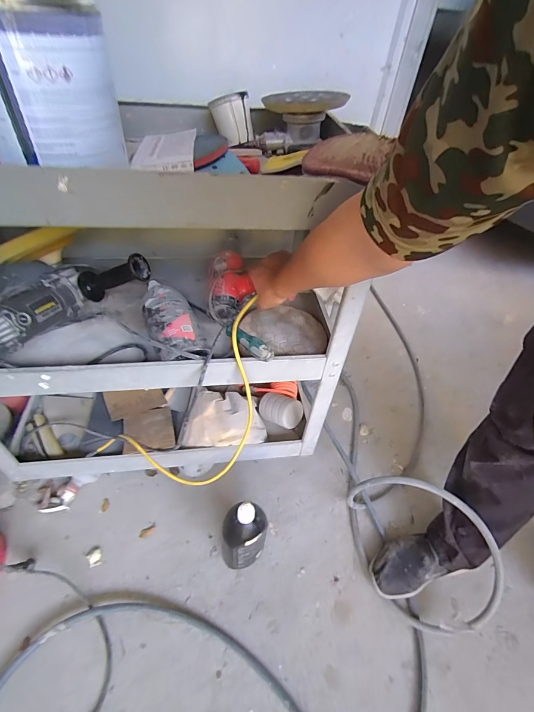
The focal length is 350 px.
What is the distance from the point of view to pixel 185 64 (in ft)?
2.505

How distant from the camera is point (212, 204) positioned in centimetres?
40.2

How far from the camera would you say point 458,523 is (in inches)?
28.95

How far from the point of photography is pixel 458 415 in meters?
1.057

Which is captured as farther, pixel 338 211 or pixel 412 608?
pixel 412 608

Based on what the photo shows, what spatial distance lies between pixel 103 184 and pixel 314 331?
456 millimetres

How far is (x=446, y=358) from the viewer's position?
4.070ft

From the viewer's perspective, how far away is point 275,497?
35.01 inches

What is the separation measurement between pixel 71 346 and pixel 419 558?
84.5 centimetres

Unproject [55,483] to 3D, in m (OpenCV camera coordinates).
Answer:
(-0.523, 0.315, 0.861)

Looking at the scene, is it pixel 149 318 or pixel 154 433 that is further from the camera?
pixel 154 433

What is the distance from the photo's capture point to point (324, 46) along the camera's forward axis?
0.627 metres

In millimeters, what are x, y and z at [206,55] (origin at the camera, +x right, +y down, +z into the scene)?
(-127, -632, 732)

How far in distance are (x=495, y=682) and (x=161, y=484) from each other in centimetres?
80.0

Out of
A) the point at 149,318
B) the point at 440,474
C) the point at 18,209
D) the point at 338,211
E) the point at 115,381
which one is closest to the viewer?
the point at 338,211

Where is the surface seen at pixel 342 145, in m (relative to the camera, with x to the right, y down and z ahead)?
(0.099, -0.277, 0.458)

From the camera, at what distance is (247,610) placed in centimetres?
72.0

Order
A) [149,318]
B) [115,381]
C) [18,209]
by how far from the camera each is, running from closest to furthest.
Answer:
[18,209], [115,381], [149,318]

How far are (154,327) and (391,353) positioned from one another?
90.8 centimetres

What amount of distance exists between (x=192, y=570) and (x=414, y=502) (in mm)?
568

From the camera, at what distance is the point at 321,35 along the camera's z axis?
2.031 ft

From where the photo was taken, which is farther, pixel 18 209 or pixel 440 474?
pixel 440 474

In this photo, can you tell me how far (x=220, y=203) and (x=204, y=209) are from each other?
0.78 inches
